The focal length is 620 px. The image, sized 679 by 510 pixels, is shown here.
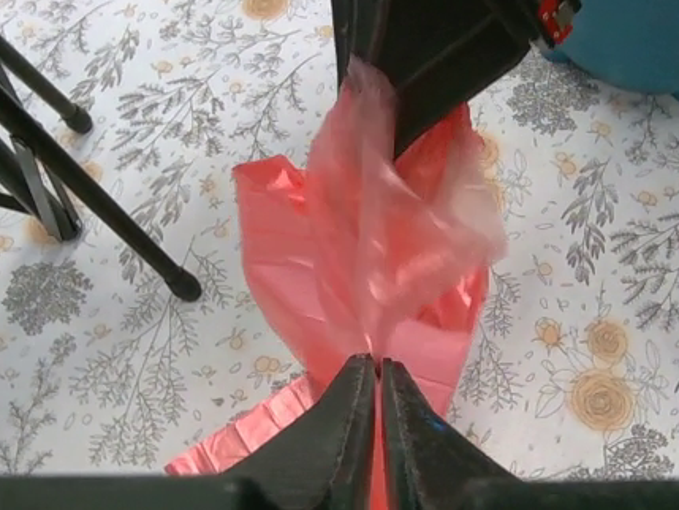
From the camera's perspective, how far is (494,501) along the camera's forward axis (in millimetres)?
32

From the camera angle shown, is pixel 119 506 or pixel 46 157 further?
pixel 46 157

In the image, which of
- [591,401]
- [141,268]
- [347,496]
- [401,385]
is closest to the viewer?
[347,496]

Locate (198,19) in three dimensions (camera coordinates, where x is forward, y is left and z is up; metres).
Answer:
(0.566, 0.122, 0.205)

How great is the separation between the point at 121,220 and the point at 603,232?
325 millimetres

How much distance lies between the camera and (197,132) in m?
0.51

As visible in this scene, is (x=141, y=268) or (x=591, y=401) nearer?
(x=591, y=401)

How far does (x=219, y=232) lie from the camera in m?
0.47

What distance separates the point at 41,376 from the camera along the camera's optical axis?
426mm

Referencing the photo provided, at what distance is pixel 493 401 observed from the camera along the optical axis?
1.281 feet

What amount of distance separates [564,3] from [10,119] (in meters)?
0.25

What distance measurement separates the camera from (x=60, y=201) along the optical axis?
1.465 feet

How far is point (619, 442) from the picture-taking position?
1.220 ft

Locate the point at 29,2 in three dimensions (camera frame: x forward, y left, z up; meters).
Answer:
(0.593, 0.279, 0.227)

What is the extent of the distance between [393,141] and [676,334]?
0.946 feet

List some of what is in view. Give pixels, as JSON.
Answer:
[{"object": "film", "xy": [383, 220]}]

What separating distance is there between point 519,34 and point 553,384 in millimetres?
253

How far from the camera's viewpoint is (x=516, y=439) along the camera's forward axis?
378mm
